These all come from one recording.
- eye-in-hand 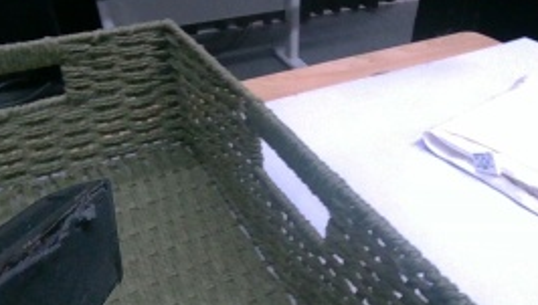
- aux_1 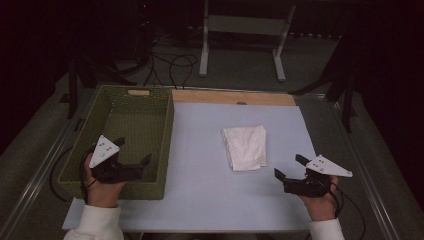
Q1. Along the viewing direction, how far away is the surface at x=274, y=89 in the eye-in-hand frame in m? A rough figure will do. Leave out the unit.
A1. 0.56

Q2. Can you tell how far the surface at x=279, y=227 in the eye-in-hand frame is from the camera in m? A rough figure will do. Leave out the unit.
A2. 0.27

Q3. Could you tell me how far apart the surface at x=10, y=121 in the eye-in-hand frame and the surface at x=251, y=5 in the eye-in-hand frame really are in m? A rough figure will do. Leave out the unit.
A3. 1.64

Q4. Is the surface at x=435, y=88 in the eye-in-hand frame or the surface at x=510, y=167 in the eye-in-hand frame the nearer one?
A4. surface at x=510, y=167 in the eye-in-hand frame

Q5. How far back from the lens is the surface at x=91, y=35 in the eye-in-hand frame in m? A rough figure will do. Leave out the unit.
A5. 0.34

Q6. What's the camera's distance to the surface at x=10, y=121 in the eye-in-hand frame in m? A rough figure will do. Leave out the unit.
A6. 0.34

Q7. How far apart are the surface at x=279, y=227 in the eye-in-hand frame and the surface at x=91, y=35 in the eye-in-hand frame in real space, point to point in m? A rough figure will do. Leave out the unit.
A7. 0.20

